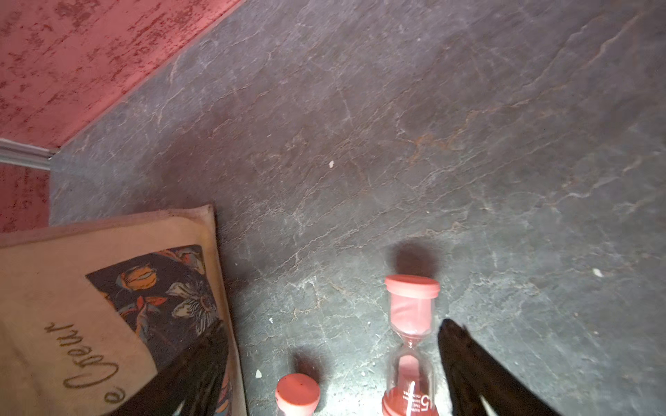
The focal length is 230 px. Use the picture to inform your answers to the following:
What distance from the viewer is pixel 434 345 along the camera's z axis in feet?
0.68

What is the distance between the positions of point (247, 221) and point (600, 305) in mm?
335

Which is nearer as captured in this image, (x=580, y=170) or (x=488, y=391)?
(x=488, y=391)

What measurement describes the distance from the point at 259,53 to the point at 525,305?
40.0 cm

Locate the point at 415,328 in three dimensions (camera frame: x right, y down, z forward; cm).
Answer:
(7.0, 9.4, 19.0)

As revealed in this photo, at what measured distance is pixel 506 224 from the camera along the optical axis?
0.20 metres

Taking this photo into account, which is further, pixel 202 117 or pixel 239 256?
pixel 202 117

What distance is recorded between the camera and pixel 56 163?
0.53m

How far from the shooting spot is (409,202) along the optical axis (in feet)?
0.75

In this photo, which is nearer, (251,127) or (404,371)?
(404,371)

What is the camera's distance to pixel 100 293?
0.19 metres

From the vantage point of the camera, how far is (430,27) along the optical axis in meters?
0.24

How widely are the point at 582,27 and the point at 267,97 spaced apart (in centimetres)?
31.6

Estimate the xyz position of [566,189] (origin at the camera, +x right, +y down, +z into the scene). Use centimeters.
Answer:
(18.8, -1.1, 18.4)

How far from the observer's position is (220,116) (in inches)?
13.56

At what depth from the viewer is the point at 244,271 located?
294 mm

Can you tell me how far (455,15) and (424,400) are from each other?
0.33 meters

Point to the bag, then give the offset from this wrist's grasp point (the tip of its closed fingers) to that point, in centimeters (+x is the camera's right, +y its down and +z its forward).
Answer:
(160, 291), offset (-16.1, 2.6, 12.7)
